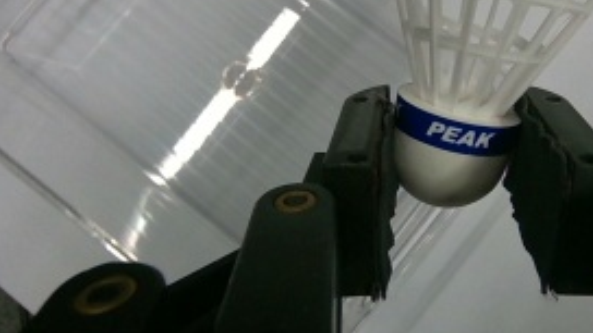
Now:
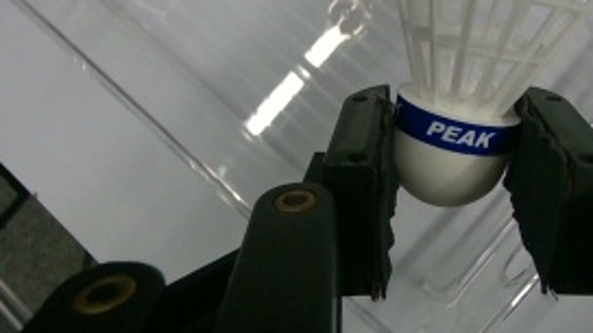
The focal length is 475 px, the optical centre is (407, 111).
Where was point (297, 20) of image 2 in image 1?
[196, 83]
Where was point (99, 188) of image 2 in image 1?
[17, 239]
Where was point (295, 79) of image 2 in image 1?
[196, 136]
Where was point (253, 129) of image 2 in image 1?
[160, 181]
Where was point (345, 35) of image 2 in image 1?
[238, 97]
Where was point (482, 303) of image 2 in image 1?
[363, 320]
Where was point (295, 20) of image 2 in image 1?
[194, 83]
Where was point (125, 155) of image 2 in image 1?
[41, 209]
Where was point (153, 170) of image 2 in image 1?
[69, 221]
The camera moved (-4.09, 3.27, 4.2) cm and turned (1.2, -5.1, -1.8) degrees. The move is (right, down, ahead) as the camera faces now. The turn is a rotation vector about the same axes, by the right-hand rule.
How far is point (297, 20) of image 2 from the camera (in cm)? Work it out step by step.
Match in image 1: (196, 83)
Lens distortion: small
Without the rotation = (196, 83) rotated by (-1.2, 5.1, 1.8) degrees = (246, 88)
Parallax in y = 88 - 20 = 68 px
Pixels from centre = 88 - 111 = -23 px
Depth = (focal length · move down - pixels from centre · move ahead) / parallax = (475 · 3.27 - (-23) · 4.2) / 68 = (1553.25 - (-96.6)) / 68 = 1649.85 / 68 = 24.3 cm
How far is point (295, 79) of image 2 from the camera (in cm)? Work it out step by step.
Match in image 1: (196, 136)
Lens distortion: small
Without the rotation = (196, 136) rotated by (-1.2, 5.1, 1.8) degrees = (244, 139)
Parallax in y = 139 - 79 = 60 px
Pixels from centre = 139 - 111 = 28 px
Depth = (focal length · move down - pixels from centre · move ahead) / parallax = (475 · 3.27 - 28 · 4.2) / 60 = (1553.25 - 117.6) / 60 = 1435.65 / 60 = 23.9 cm
